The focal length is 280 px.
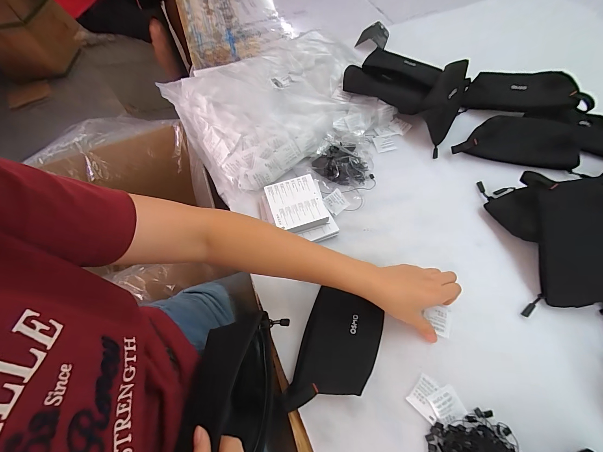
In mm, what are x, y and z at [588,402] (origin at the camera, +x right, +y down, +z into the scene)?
(362, 223, 361)

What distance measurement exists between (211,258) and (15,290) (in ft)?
0.55

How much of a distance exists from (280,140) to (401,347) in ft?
1.32

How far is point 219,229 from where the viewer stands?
31.9cm

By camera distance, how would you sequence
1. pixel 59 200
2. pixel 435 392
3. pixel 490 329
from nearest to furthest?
pixel 59 200, pixel 435 392, pixel 490 329

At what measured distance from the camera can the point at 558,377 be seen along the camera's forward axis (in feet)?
1.24

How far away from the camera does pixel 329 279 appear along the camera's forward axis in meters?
0.35

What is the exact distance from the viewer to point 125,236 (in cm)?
24.4

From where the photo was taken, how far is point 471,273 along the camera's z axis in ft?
1.46

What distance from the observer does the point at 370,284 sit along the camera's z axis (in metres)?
0.34

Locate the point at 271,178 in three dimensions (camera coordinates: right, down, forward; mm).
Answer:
(-59, -92, 539)

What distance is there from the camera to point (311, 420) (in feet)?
1.18

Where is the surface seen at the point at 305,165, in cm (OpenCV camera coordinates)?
(0.7, -12.0, 55.4)

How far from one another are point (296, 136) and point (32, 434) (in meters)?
0.51

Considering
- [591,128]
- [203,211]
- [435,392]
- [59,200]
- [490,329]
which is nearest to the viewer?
[59,200]

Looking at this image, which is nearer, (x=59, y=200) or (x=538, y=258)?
(x=59, y=200)

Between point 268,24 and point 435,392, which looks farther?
point 268,24

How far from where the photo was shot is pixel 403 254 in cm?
46.6

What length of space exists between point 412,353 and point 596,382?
0.23 metres

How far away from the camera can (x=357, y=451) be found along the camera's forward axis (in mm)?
349

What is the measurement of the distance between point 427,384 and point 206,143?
0.57 m

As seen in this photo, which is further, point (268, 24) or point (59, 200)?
point (268, 24)

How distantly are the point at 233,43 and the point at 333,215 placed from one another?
68.0cm
